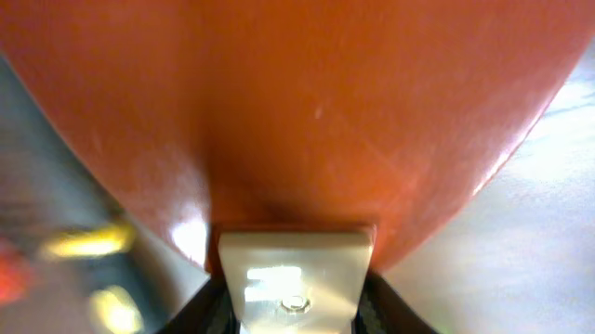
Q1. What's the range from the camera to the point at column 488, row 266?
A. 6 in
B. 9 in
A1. A

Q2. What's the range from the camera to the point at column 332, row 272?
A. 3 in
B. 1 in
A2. A

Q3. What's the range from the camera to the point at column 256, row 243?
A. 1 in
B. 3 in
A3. B

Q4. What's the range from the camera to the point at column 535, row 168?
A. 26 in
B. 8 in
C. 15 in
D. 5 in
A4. D

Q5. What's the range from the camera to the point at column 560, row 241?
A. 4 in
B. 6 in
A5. B

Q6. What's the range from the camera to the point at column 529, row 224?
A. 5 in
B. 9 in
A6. A

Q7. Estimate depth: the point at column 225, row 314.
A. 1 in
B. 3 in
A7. B

